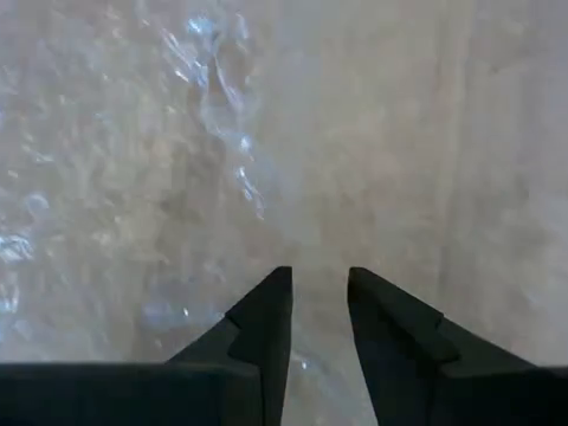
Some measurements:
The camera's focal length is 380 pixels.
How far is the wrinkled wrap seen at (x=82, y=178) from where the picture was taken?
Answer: About 11.5 centimetres
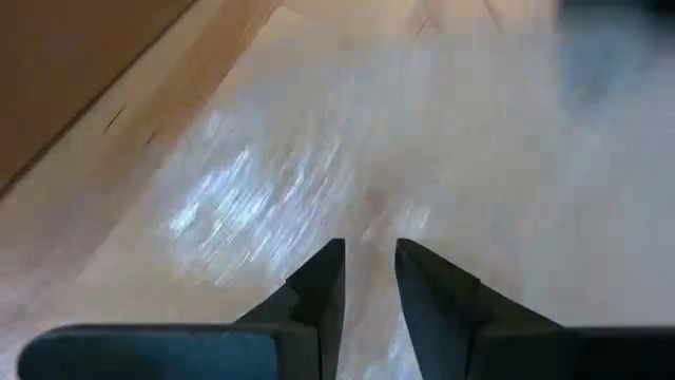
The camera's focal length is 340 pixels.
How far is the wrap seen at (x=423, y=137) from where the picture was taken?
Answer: About 20.8 centimetres
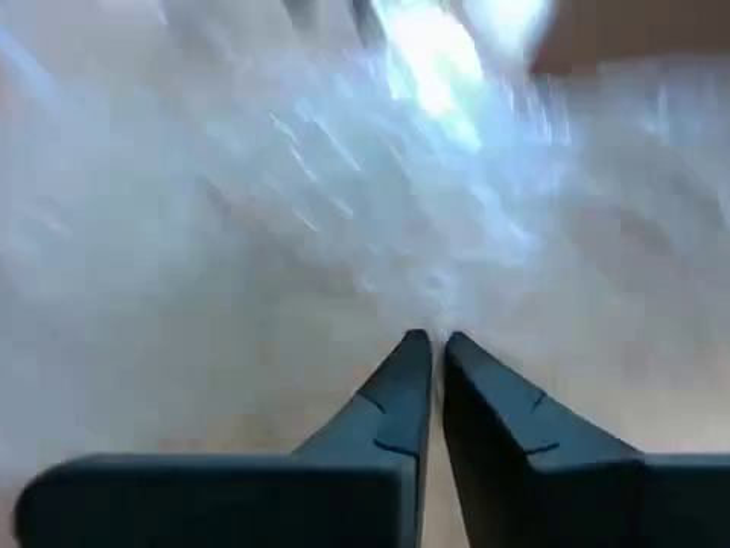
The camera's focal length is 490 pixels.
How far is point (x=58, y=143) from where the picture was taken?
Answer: About 22.8 centimetres
